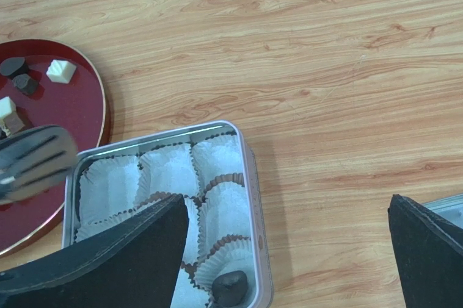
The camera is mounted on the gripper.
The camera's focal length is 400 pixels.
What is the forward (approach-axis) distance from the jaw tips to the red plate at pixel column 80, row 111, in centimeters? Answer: approximately 27.5 centimeters
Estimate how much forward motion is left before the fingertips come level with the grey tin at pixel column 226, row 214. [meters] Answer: approximately 0.120 meters
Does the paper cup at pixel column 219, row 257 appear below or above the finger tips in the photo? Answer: below
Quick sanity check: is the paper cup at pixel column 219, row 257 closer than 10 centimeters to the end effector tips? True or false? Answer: false
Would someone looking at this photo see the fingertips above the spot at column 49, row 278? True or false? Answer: true
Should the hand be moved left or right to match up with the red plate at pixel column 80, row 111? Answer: left
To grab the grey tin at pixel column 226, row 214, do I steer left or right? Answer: left
